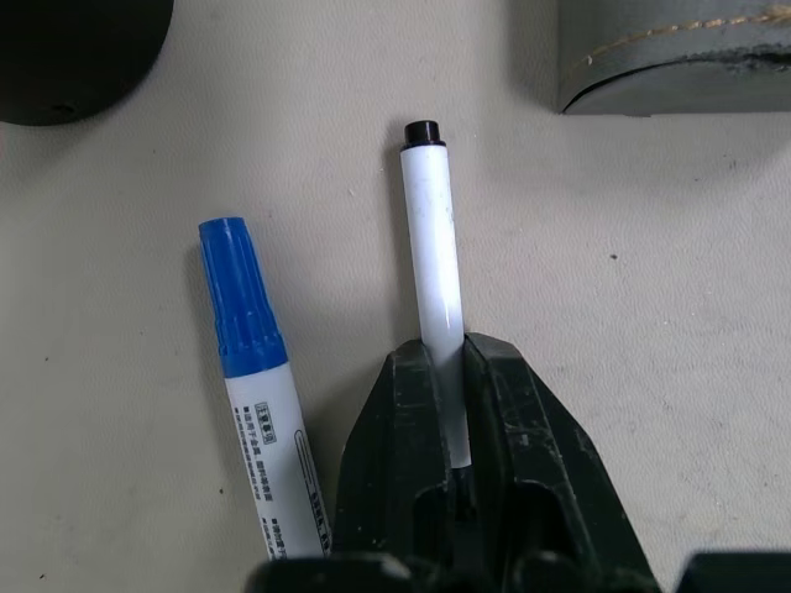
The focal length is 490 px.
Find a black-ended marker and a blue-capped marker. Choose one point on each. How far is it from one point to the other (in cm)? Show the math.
Black-ended marker: pixel (433, 236), depth ≈ 10.0 cm
Blue-capped marker: pixel (253, 372), depth ≈ 9.7 cm
Offset across the image ≈ 4.5 cm
Depth offset = 10.0 - 9.7 = 0.3 cm
Straight-line distance = sqrt(offset across the image^2 + depth offset^2) = sqrt(4.5^2 + 0.3^2) = 4.5 cm
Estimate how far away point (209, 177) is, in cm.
10.8
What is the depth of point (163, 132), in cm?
10.8
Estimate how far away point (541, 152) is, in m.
0.104
